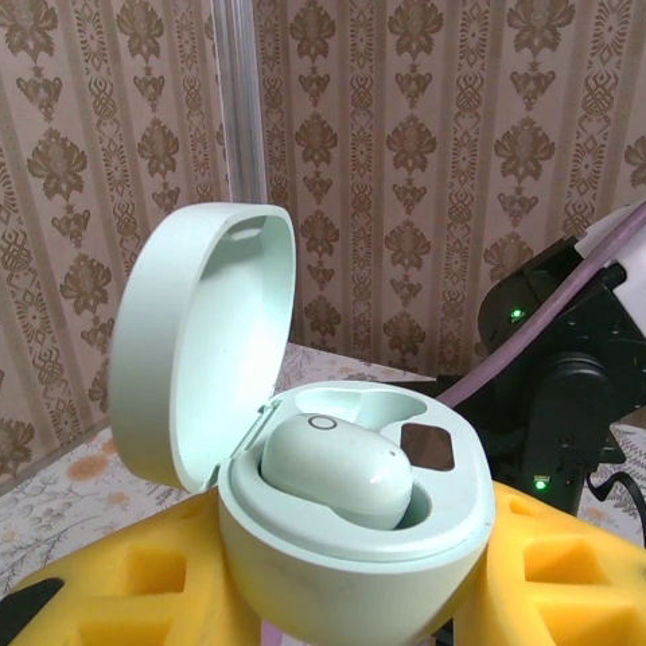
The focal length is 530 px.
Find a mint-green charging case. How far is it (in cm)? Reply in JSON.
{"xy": [353, 586], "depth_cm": 6.1}
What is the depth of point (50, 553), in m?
0.454
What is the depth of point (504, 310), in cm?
24.6
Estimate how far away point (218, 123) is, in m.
0.744
